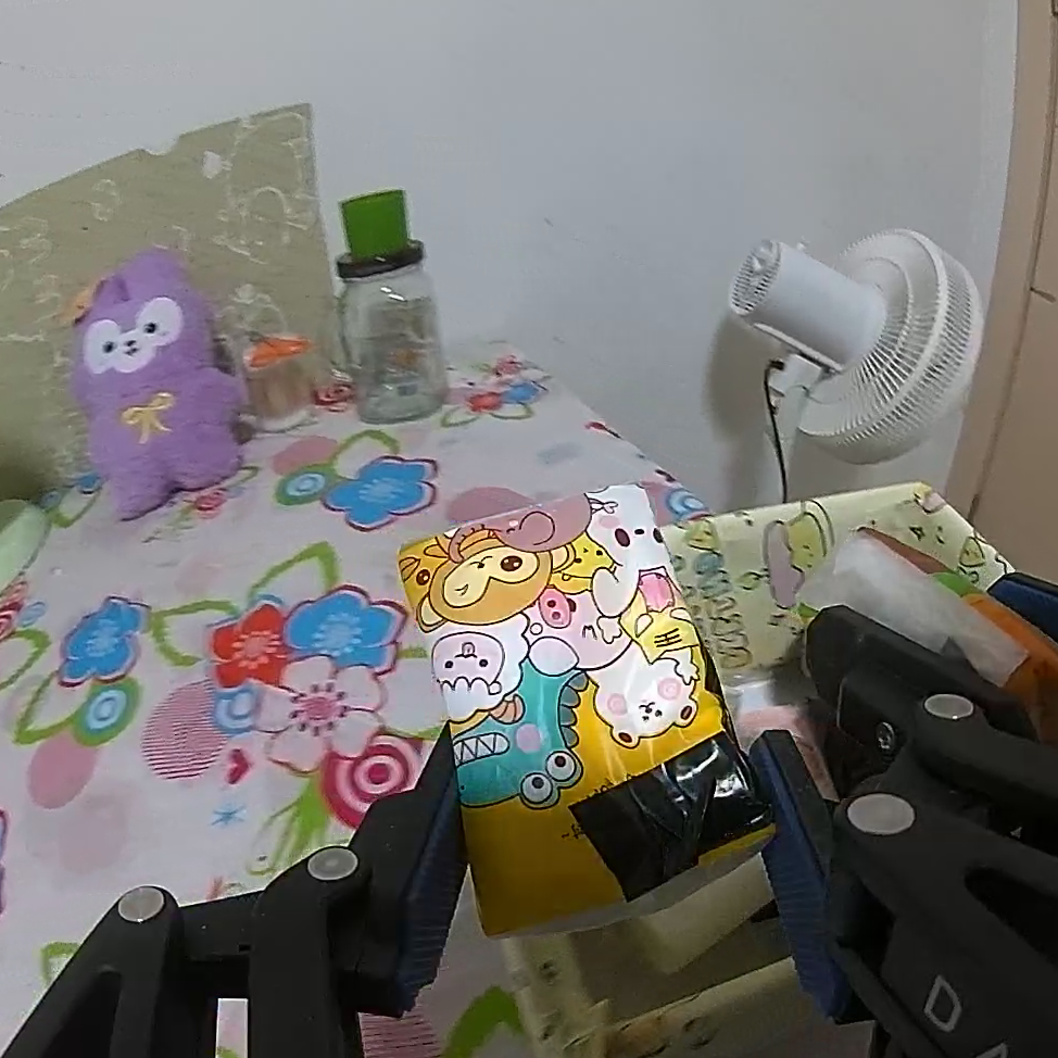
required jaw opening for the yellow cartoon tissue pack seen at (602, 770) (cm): 4.5
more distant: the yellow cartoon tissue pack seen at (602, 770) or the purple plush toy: purple plush toy
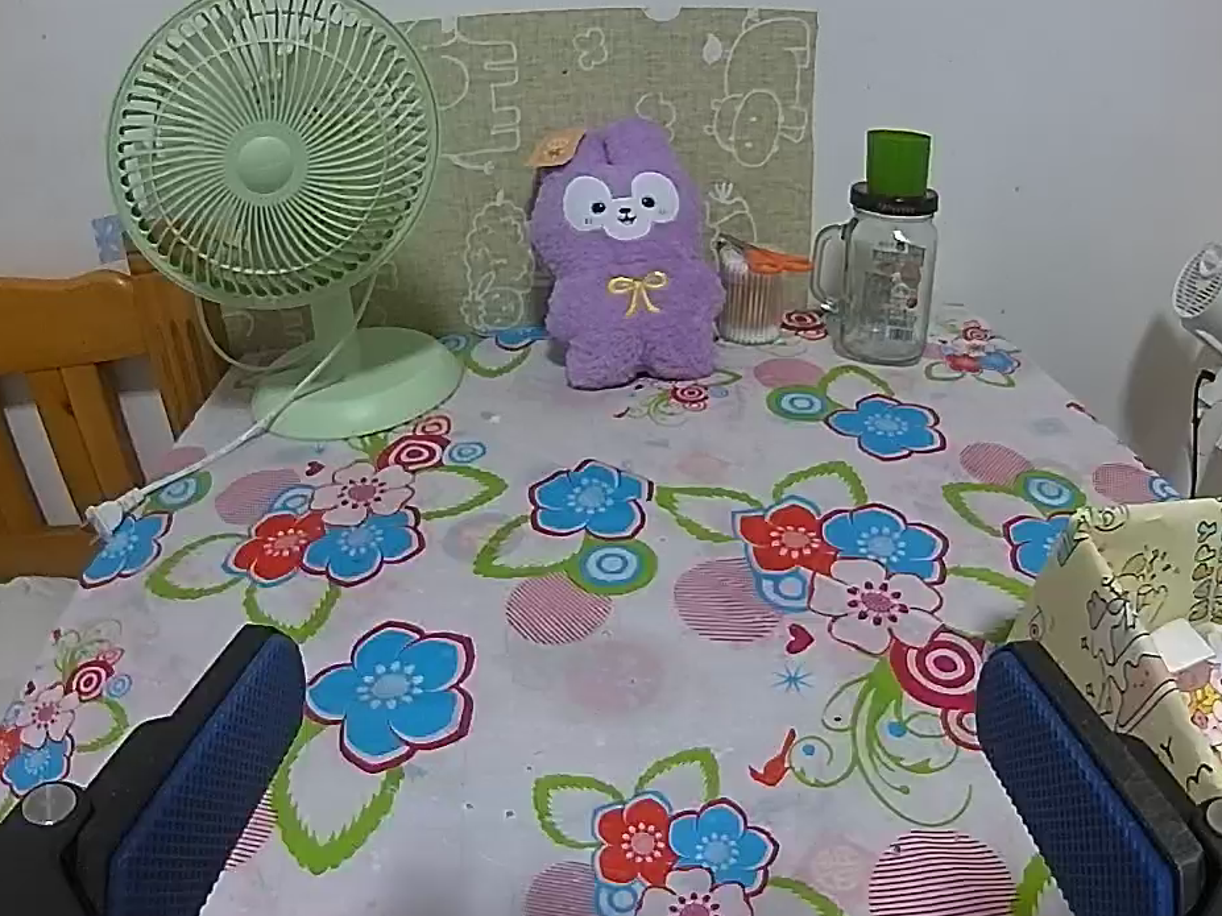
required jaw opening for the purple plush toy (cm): 12.0
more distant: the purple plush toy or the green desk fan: purple plush toy
